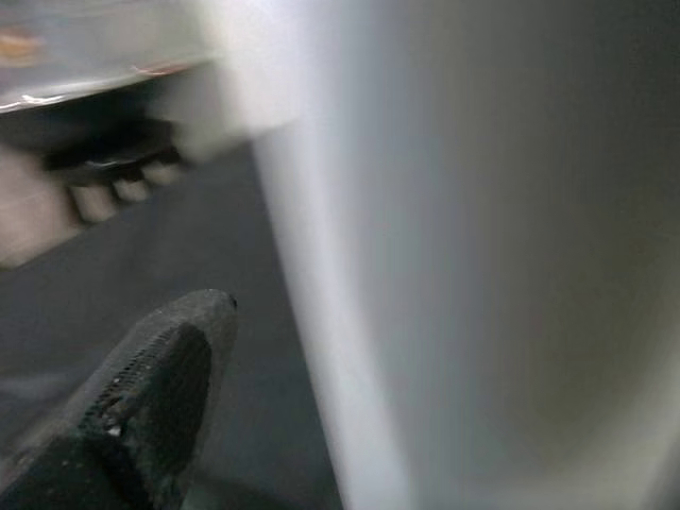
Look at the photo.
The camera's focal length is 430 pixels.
Measured from the camera, the closer of pixel (x=199, y=41) and pixel (x=185, y=436) is pixel (x=185, y=436).
The distance from the camera to pixel (x=168, y=495) comes out to 65 millimeters.
Behind pixel (x=176, y=309), at a greater camera distance, sits pixel (x=64, y=143), by 743 millimeters.
Of the two, pixel (x=146, y=24) and pixel (x=163, y=495), the one nearest the camera is pixel (x=163, y=495).
